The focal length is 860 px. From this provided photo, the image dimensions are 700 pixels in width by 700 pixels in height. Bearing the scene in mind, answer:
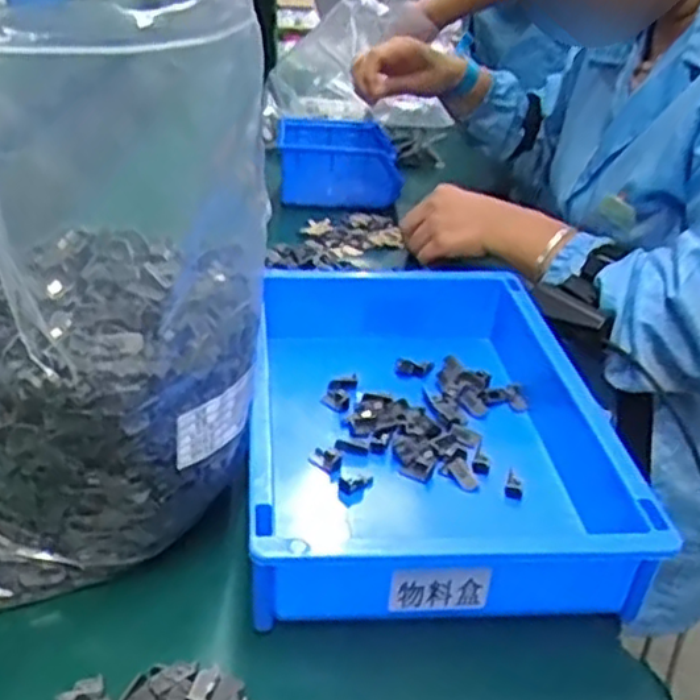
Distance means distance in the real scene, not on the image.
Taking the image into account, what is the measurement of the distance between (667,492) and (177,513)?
20.96 inches

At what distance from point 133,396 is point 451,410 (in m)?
0.267

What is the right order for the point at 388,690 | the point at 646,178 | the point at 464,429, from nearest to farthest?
the point at 388,690, the point at 464,429, the point at 646,178

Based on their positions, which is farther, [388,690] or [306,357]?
[306,357]

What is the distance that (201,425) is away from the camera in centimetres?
42.8

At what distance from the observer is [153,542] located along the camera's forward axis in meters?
0.453

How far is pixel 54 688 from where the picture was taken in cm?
41.1

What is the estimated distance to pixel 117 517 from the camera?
1.401 feet

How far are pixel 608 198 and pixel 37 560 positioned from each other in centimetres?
53.0

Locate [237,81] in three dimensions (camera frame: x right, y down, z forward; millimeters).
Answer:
(-59, -140, 450)

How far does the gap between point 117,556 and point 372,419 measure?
201mm

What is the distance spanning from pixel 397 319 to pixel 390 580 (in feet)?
0.957

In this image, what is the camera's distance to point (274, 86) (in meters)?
1.131

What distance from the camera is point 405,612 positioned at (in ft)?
1.444

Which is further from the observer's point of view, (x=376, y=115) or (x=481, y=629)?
(x=376, y=115)

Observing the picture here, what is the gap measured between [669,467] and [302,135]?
0.547m

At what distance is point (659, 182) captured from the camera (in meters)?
0.711

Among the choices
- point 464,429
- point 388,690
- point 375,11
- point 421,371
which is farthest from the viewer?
point 375,11

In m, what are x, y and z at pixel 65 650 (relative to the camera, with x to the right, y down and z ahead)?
(-0.146, 0.154, 0.430)

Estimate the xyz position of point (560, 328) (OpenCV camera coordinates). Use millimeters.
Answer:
(170, -17, 708)

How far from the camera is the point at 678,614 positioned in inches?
35.08

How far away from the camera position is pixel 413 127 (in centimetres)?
109.3
